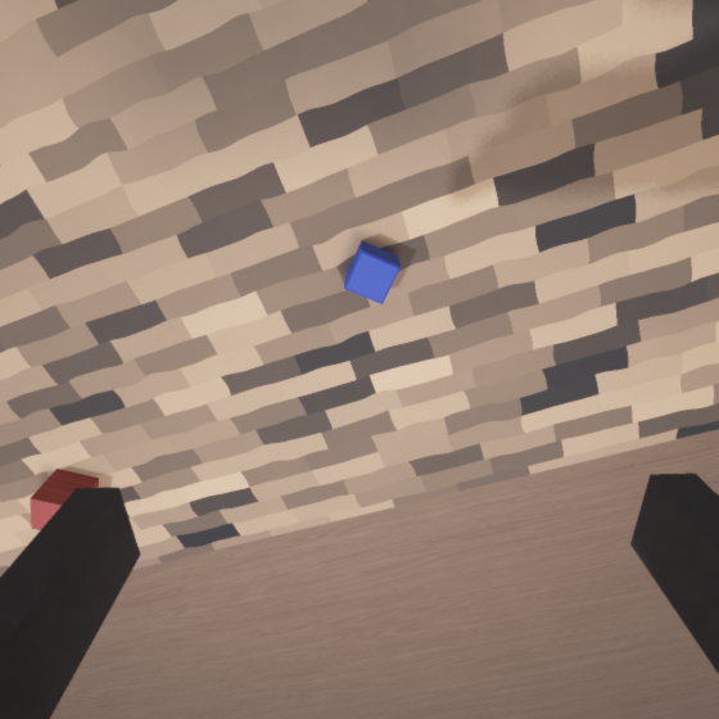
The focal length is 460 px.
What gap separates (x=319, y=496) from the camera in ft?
1.248

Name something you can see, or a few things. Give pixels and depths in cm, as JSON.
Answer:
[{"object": "block", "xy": [57, 494], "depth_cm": 35.1}, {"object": "cube", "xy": [371, 272], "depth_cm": 26.4}]

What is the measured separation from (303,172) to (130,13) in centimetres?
11.2

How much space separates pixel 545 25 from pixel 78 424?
0.398m

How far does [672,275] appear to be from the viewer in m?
0.288

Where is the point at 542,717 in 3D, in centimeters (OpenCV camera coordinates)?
(84.4, 164.9, 209.8)

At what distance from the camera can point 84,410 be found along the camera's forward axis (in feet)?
1.129

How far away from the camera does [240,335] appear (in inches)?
12.31

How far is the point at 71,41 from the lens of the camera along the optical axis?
23.6cm

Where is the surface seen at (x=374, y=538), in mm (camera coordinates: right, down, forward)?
(51, 619, 1572)

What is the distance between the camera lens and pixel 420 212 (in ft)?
0.894

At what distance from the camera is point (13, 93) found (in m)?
0.247

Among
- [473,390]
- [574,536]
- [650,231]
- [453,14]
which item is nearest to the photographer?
[453,14]

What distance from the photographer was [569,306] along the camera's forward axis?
0.298 metres

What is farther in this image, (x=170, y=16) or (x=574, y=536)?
(x=574, y=536)

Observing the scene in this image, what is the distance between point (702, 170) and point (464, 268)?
0.465 feet

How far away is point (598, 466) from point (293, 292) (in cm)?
140.9

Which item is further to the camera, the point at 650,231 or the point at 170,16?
the point at 650,231
